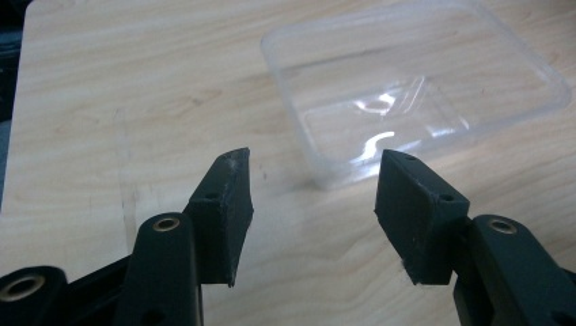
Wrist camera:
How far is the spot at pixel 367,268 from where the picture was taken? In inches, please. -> 7.3 inches.
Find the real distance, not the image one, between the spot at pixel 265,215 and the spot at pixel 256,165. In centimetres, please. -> That's roughly 4.0 centimetres.
